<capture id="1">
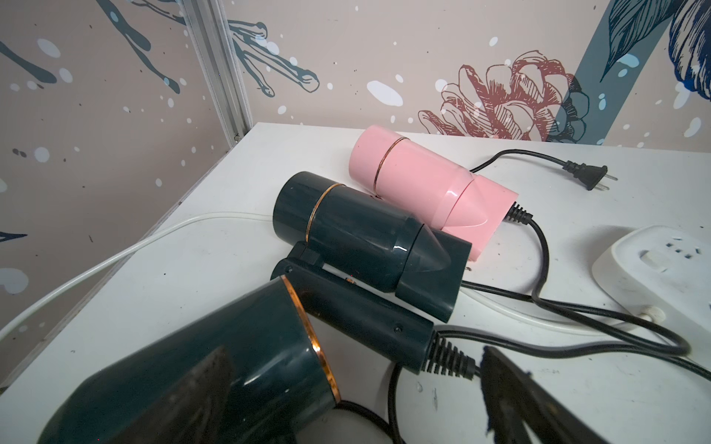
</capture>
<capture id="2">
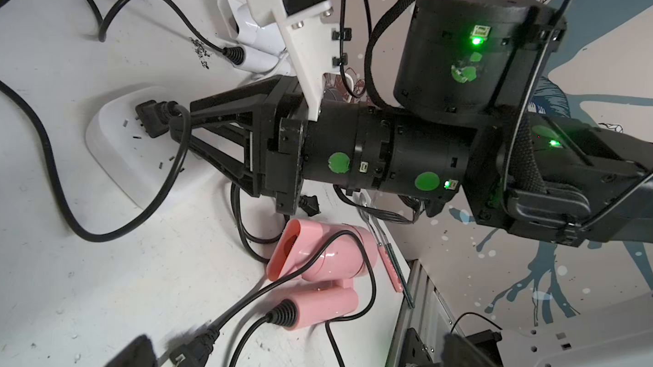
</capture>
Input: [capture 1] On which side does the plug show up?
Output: right
